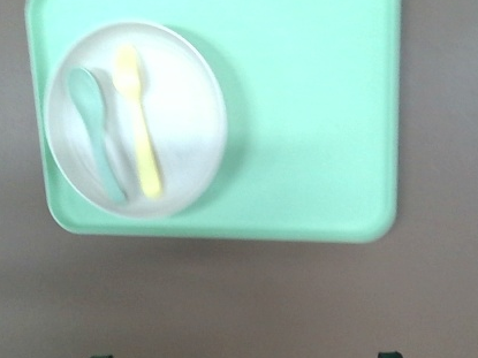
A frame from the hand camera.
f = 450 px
To tow the grey-green spoon at pixel [83, 88] further from the centre of the photo, which side of it should the rope be tied to, left or right?
Answer: left
Taking min over x of the image's centre point and the grey-green spoon at pixel [83, 88], which would be picked, the object or the centre?
Answer: the object
